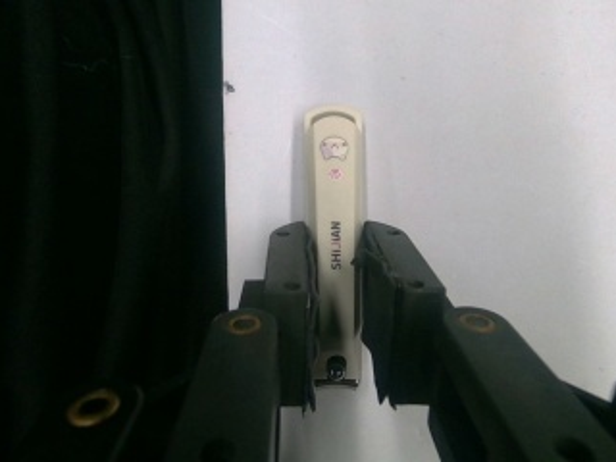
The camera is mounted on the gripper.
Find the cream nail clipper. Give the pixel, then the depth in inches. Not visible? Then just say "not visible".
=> (333, 174), 3.6 inches
